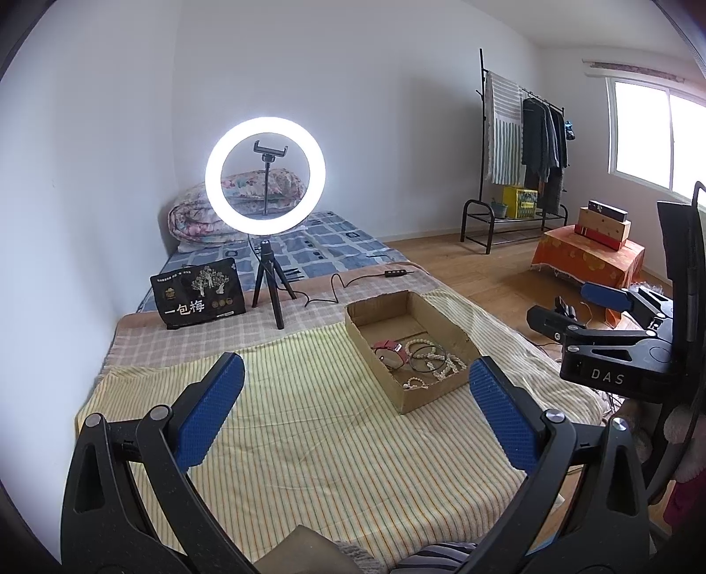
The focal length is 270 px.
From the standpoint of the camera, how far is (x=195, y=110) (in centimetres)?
126.2

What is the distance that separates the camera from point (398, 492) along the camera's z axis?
269 millimetres

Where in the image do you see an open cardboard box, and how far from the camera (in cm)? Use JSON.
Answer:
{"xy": [413, 401], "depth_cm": 37.8}

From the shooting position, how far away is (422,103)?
1.784 m

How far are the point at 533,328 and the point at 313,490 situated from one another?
0.321 metres

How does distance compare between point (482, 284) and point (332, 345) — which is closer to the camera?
point (332, 345)

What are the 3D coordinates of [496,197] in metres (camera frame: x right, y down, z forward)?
(1.241, -0.711, 2.064)

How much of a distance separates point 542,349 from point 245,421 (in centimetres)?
111.0

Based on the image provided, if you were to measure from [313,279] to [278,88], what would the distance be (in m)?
1.422

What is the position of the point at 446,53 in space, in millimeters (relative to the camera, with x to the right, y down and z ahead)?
(796, -1937, 1632)

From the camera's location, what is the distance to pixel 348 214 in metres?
1.967

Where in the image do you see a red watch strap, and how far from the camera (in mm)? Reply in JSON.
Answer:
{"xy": [388, 345], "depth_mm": 455}

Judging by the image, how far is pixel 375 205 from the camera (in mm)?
2016

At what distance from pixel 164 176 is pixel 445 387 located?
155.3cm

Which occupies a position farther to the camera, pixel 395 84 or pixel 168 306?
pixel 395 84

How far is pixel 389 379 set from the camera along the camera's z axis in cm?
39.7

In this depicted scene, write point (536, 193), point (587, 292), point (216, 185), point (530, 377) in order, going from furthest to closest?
point (536, 193) > point (216, 185) > point (530, 377) > point (587, 292)

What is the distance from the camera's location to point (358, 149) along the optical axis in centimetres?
179.3

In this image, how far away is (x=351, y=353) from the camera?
0.526 m
